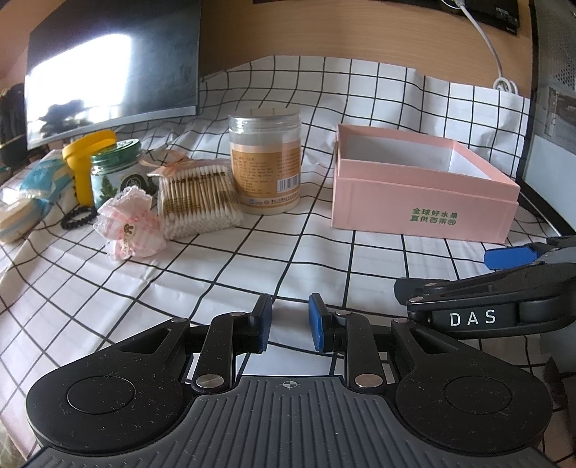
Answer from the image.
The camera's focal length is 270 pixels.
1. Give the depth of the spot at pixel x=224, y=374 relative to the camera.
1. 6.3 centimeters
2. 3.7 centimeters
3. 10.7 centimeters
1
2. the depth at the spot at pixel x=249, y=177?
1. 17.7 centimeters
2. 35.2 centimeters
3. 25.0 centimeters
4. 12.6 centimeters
3
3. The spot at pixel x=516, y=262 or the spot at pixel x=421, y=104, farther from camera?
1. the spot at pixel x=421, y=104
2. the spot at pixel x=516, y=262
1
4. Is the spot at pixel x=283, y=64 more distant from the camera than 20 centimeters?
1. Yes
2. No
1
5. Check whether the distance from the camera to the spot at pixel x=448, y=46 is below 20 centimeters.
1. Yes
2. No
2
